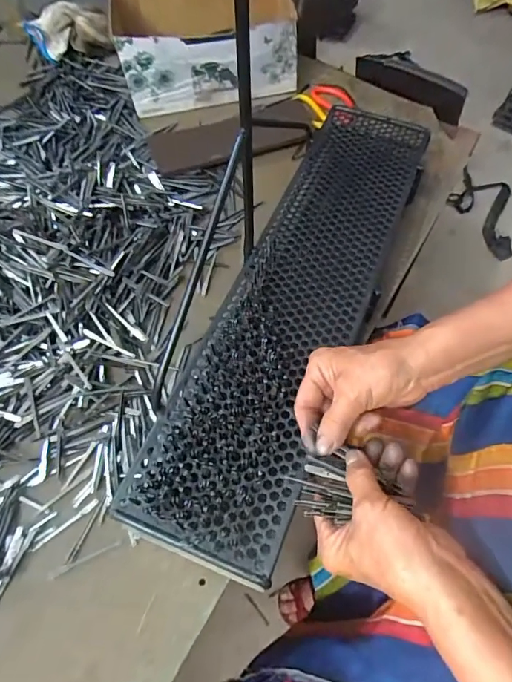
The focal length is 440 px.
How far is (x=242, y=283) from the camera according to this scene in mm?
488

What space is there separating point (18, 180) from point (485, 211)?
126.0 cm

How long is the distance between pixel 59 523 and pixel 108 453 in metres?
0.076

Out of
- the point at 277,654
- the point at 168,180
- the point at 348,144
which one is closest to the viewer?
the point at 277,654

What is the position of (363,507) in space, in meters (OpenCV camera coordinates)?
(0.074, 0.114, 0.294)

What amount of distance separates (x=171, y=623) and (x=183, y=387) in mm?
208

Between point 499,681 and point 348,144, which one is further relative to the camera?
point 348,144

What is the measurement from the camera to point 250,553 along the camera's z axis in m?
0.348

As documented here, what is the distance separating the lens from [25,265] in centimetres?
55.9

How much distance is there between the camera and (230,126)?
2.384 feet

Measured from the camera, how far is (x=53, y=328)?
52.2 cm

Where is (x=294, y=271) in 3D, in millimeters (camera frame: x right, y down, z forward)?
(45, -78, 495)

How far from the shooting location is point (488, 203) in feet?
4.385

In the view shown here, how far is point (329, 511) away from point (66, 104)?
78.7 cm

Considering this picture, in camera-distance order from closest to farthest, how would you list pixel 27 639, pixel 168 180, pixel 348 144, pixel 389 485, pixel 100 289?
pixel 389 485 → pixel 27 639 → pixel 100 289 → pixel 348 144 → pixel 168 180

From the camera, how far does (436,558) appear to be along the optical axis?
26.5cm

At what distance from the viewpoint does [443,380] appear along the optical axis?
338mm

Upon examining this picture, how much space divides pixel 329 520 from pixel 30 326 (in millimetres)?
409

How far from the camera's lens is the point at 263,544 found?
0.350 m

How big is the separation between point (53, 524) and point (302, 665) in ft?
0.869

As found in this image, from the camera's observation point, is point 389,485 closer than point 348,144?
Yes

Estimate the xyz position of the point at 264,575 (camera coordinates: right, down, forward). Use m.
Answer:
(0.007, 0.183, 0.339)

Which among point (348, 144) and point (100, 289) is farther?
point (348, 144)
